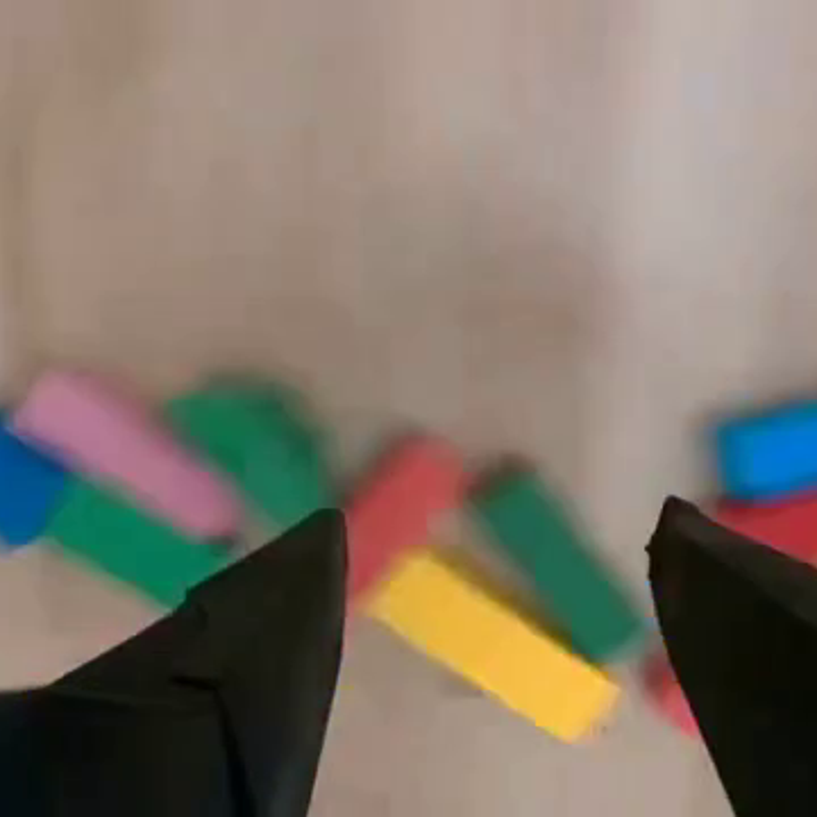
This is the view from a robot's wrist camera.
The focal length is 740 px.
[request] Tearing strips off a print of this image starting at its bottom, which of the red bar at (402, 509) or the yellow bar at (486, 647) is torn away first?
[reply] The yellow bar
[request] If this picture were rotated 90 degrees counterclockwise, which of the yellow bar at (486, 647) or the red bar at (402, 509) would be further left?
[reply] The red bar
